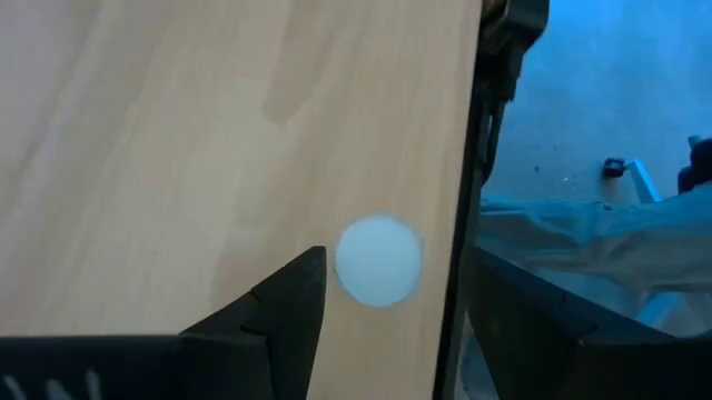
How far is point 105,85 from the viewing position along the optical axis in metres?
0.173

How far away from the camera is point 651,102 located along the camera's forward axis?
1224 millimetres

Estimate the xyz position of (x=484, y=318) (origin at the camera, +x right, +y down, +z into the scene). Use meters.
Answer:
(0.031, 0.028, 0.089)

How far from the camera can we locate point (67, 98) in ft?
0.556

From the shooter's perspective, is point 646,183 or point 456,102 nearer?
point 456,102

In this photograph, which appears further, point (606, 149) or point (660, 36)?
point (660, 36)

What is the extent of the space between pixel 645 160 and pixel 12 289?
150.2cm

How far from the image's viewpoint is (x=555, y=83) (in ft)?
3.909

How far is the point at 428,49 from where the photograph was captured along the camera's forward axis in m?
0.200

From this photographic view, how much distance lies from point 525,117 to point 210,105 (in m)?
1.166

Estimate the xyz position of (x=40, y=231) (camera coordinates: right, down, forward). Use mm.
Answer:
(-139, 12, 155)

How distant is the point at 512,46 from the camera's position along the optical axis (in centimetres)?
20.8

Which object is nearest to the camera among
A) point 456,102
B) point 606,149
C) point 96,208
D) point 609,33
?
point 96,208

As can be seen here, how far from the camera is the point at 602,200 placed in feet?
3.675

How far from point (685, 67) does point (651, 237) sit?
1170mm

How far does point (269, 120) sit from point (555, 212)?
70.9 cm

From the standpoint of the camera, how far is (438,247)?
0.176 m

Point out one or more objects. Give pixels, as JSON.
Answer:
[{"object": "white-capped bottle", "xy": [378, 259]}]
